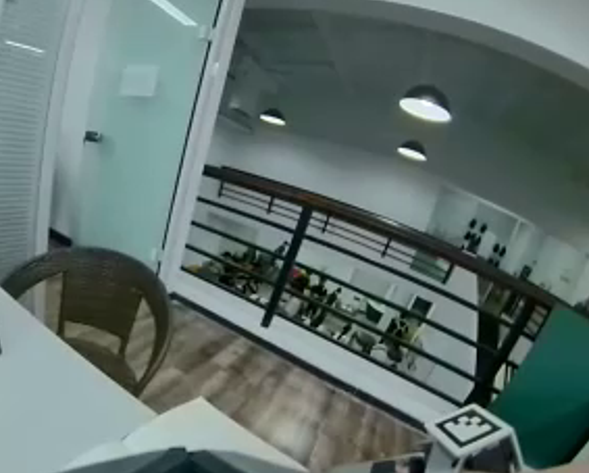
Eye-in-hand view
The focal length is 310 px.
> whats closer to the camera the spot at [117, 132] or the spot at [119, 321]
Reply in plain English.
Comparing how far the spot at [117, 132] and the spot at [119, 321] are from the camera, the nearer is the spot at [119, 321].
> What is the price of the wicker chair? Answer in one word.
Unknown
> Is the spot at [190, 430] or is the spot at [80, 142] the farther one from the camera? Reply in plain English.
Comparing the spot at [190, 430] with the spot at [80, 142], the object at greater depth is the spot at [80, 142].
> Estimate the true distance between the spot at [190, 430] and the spot at [117, 132]. Reply in plain English.
The straight-line distance between the spot at [190, 430] and the spot at [117, 132] is 2.118 meters.
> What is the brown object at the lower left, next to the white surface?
A woven chair
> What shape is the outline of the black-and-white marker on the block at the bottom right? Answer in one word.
Square
